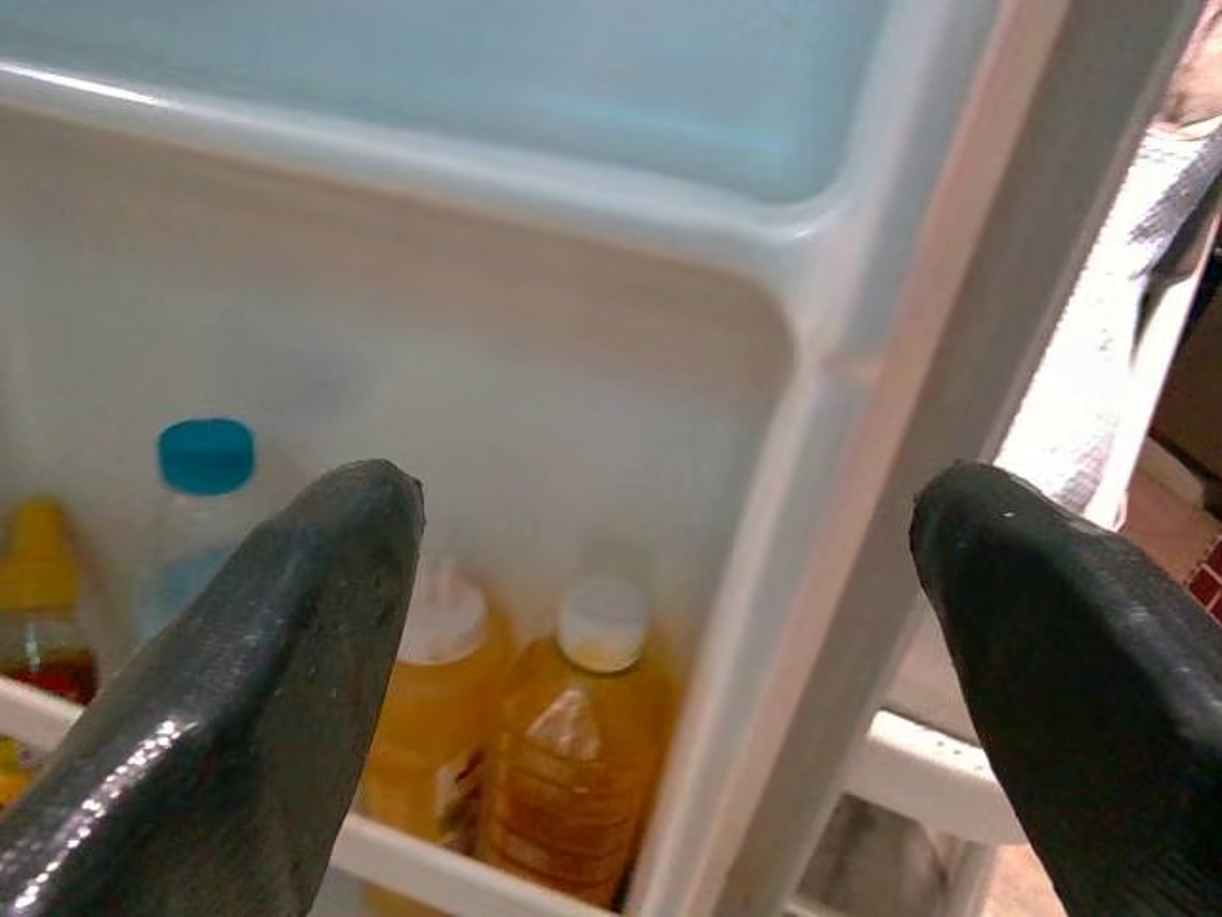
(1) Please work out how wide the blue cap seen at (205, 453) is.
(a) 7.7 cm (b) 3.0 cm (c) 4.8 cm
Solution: (b)
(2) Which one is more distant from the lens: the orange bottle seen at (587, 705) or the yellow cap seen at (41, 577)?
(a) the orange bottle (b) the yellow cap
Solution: (b)
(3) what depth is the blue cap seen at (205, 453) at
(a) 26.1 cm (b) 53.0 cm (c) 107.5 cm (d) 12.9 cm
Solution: (a)
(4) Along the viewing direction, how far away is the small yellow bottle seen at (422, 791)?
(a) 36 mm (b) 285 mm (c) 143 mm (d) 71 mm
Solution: (b)
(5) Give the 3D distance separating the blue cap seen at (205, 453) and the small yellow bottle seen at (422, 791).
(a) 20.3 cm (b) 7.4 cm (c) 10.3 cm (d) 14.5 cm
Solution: (d)
